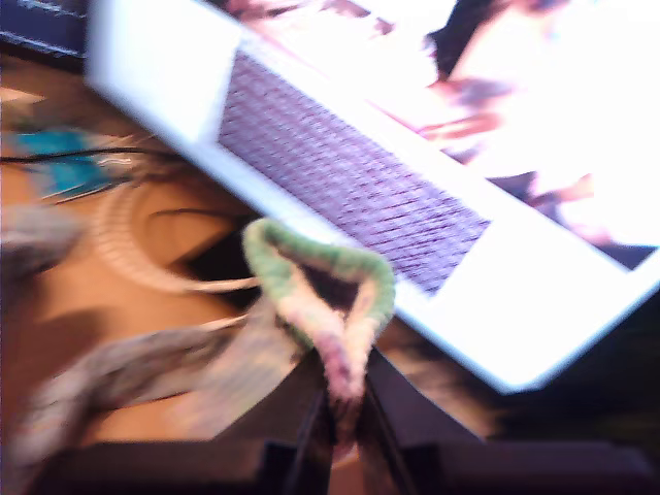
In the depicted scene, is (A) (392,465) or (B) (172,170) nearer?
(A) (392,465)

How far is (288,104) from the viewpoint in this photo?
38.3 cm

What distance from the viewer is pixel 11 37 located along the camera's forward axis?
0.481 meters

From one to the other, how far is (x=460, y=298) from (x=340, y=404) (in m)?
0.302

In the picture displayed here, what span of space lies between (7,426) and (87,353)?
0.270 feet

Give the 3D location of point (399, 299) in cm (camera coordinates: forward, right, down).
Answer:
(42.1, 5.6, 4.5)

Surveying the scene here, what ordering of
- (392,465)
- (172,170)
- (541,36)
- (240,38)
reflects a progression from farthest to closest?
(172,170), (240,38), (541,36), (392,465)

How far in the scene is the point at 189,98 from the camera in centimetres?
43.3

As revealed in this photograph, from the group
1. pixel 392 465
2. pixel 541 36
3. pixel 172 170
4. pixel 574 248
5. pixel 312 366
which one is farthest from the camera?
pixel 172 170

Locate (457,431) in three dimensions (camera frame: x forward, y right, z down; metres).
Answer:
(0.082, 0.021, 0.032)

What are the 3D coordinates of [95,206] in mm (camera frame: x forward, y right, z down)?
(546, -281, -50)

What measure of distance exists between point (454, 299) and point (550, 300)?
7.4cm

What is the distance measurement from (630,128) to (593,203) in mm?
51

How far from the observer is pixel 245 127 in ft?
1.360

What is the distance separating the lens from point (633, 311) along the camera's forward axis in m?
0.334

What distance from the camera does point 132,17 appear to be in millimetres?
423

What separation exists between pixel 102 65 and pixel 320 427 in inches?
19.45

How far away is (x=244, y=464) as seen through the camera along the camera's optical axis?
0.177 ft

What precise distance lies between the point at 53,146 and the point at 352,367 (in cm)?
57.2

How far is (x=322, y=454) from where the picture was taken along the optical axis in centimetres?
10.1

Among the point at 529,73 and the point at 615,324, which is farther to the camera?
the point at 615,324

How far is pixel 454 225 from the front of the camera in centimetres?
36.0

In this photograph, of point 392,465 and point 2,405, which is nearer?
point 392,465
